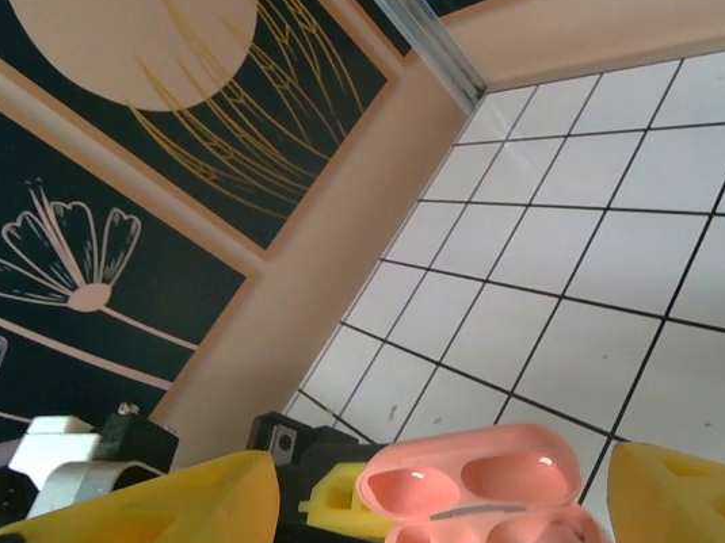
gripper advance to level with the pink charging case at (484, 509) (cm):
2.8
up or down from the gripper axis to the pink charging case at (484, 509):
down
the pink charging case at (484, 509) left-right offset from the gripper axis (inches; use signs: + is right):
+0.5
